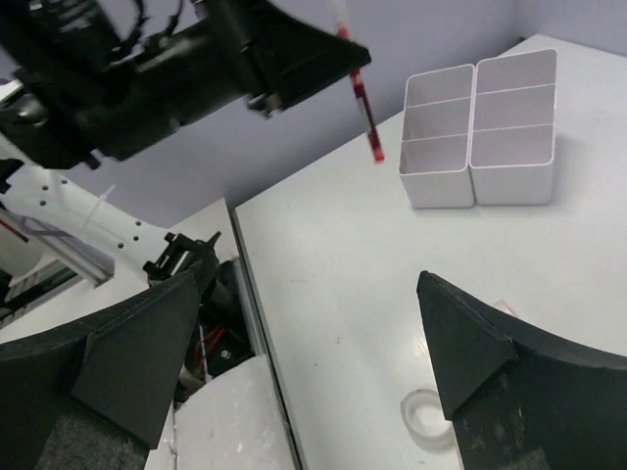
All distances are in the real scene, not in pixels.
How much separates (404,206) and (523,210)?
0.17m

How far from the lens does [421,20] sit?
2.398 ft

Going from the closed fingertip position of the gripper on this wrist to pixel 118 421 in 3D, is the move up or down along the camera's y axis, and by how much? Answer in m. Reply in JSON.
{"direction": "down", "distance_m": 0.027}

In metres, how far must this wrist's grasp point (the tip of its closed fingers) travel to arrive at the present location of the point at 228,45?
0.18

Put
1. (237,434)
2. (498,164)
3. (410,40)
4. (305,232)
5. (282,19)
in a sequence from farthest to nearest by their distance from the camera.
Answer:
(410,40) → (305,232) → (498,164) → (237,434) → (282,19)

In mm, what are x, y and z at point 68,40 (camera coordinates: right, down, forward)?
(-145, -110, 217)

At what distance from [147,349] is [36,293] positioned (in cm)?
101.7

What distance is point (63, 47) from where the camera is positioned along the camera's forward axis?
0.22 metres

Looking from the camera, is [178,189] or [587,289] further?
[178,189]

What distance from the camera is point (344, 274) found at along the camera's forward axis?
0.55 m

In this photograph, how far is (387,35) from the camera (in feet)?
2.38

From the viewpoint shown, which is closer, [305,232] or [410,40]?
[305,232]

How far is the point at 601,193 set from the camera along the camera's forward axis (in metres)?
0.47

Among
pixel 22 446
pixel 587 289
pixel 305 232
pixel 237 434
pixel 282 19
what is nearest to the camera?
pixel 22 446

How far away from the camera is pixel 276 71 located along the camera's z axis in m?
0.27

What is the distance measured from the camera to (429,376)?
408mm

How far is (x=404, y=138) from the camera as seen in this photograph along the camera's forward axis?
1.811 ft

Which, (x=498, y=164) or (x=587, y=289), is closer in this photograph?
(x=587, y=289)

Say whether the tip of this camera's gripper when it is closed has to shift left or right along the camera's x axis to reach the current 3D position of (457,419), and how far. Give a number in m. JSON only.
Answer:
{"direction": "right", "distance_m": 0.044}

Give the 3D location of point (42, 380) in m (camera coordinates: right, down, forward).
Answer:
(-0.050, 0.026, 0.068)

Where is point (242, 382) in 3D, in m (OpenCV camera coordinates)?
(-0.101, 0.191, 0.486)

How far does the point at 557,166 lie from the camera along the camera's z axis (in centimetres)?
52.2

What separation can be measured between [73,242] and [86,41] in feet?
2.11

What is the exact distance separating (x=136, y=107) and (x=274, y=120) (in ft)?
1.70

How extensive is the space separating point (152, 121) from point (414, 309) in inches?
13.85

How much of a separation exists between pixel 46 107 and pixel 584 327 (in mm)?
495

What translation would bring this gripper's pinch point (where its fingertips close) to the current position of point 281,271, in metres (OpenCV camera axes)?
(-0.058, 0.043, 0.455)
